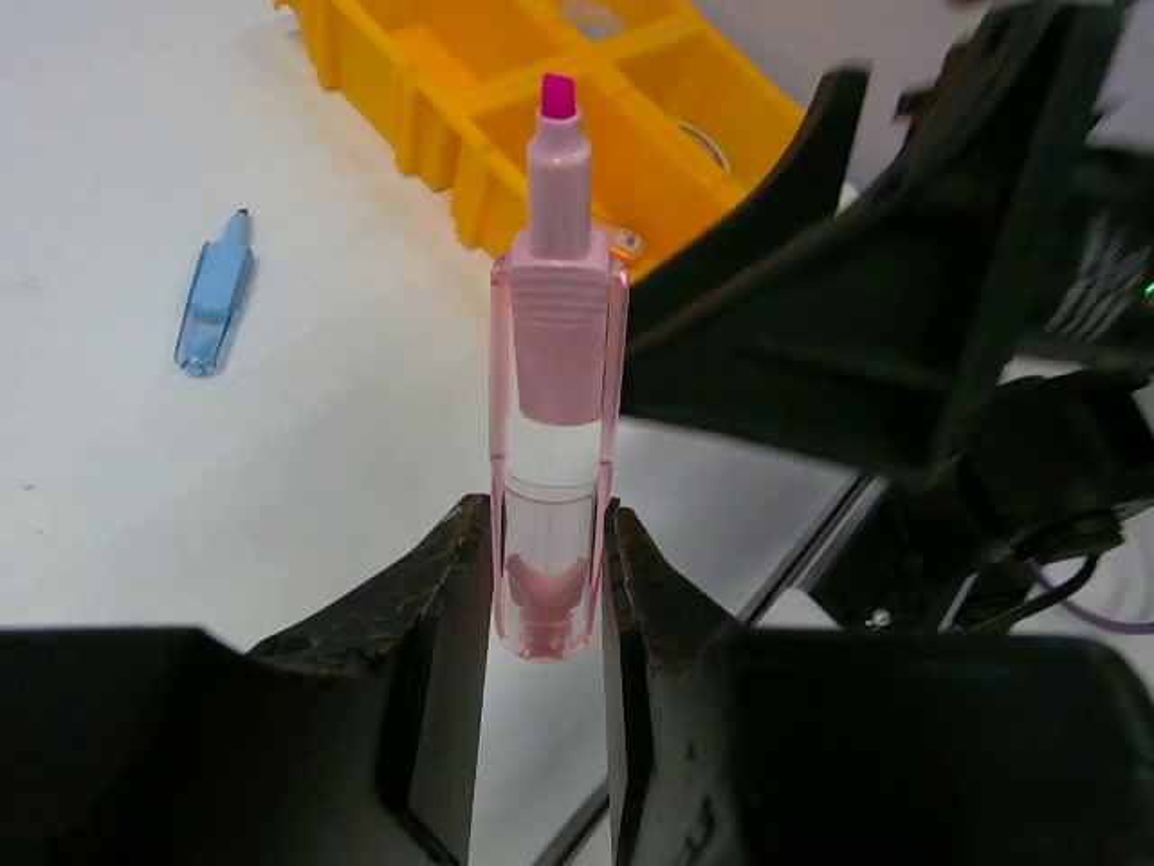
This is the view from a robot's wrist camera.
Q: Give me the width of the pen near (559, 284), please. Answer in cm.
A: roughly 2.6 centimeters
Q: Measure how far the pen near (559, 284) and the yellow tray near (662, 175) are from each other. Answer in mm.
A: It's about 351 millimeters.
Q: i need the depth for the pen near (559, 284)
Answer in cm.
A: It's 13.1 centimeters away.
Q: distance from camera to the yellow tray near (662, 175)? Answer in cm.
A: Looks like 44.8 centimeters.
